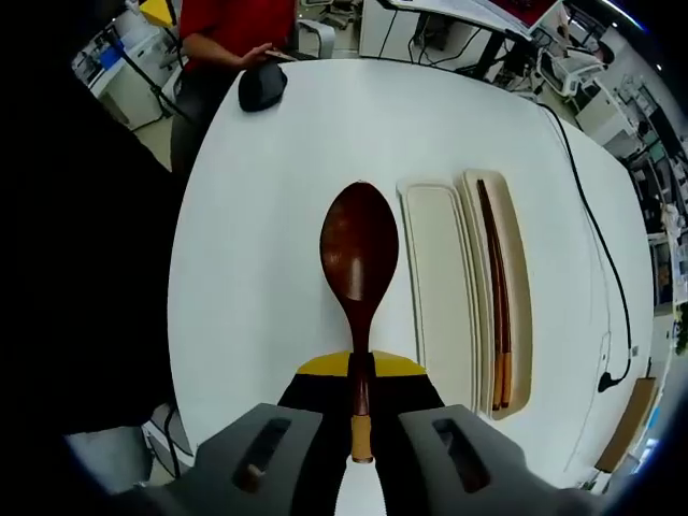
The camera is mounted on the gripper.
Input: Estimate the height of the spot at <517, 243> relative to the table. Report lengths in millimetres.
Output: around 21 millimetres
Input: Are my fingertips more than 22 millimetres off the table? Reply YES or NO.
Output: YES
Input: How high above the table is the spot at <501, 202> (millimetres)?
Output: around 18 millimetres
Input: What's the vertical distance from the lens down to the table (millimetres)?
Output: around 179 millimetres
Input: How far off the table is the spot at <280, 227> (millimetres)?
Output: around 0 millimetres
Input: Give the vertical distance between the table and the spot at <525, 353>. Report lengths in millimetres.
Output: around 19 millimetres
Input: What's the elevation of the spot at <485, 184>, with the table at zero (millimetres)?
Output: around 15 millimetres
